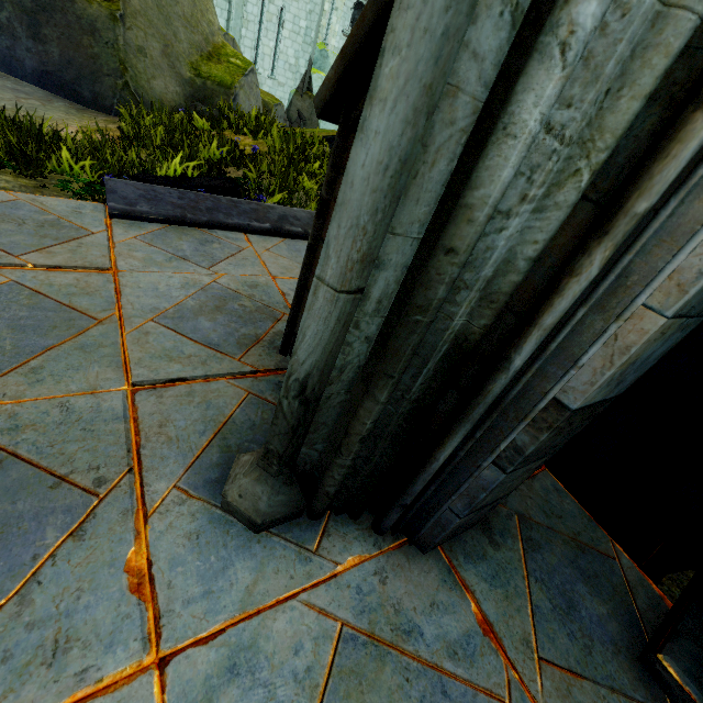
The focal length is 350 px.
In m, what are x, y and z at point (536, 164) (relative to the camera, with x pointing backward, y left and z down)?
(-0.72, -0.38, -0.38)

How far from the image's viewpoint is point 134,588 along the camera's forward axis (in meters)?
1.14

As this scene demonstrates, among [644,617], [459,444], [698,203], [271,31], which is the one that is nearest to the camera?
[698,203]

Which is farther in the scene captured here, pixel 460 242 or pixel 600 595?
pixel 600 595

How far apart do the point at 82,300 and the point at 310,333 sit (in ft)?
6.05

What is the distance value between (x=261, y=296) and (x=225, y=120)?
553 cm

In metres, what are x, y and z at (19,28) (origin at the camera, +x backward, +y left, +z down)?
(-6.25, 5.91, -5.76)

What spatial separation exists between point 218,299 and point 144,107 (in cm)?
624

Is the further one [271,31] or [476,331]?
[271,31]

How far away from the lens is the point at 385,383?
1023 millimetres

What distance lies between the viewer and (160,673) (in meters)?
1.02

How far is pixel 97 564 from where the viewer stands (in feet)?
3.81

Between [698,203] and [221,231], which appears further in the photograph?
[221,231]

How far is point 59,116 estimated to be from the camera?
5.53 metres

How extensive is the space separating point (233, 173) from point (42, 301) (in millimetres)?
3971

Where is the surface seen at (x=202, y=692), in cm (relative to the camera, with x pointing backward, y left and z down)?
(-102, 43, 99)

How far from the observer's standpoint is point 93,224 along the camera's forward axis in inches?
105

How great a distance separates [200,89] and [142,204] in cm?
698

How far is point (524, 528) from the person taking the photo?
5.96ft

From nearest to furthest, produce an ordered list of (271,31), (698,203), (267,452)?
(698,203), (267,452), (271,31)

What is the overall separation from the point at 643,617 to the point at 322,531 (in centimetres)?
157

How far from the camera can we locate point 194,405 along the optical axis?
5.78 feet

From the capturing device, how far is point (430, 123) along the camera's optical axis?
2.25 feet
